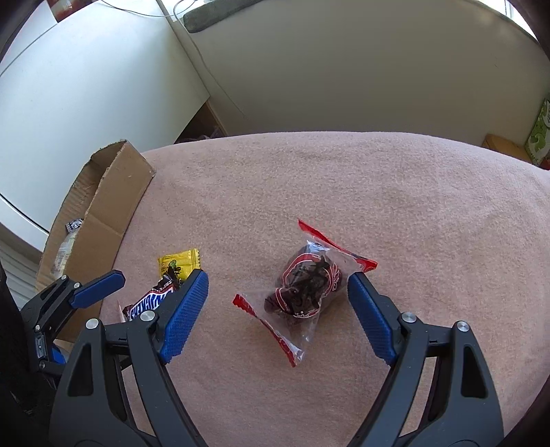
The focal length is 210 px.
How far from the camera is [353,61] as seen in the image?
15.75 inches

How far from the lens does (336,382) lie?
9.2 centimetres

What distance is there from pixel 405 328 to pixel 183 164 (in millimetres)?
255

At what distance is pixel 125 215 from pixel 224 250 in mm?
150

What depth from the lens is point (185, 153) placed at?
0.793 feet

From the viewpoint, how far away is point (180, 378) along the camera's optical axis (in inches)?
4.48

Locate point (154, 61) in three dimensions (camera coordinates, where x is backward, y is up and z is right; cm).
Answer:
(-38.6, 42.1, -33.0)

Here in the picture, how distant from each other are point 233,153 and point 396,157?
15.7 centimetres

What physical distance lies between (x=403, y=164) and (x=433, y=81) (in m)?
0.49

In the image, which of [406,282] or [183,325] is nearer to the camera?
[183,325]

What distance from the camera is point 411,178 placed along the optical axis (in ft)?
0.45

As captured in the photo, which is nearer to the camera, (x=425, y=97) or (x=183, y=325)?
(x=183, y=325)

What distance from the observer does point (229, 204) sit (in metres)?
0.18

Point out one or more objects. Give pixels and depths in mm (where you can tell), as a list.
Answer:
- crinkly clear red-edged packet [303,289]
- pink blanket [378,179]: 149 mm

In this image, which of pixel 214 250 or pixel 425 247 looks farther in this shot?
pixel 214 250

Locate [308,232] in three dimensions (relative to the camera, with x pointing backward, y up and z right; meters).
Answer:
(-0.141, -0.011, 0.022)

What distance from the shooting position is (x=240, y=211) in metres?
0.17

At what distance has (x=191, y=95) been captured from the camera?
55.6cm
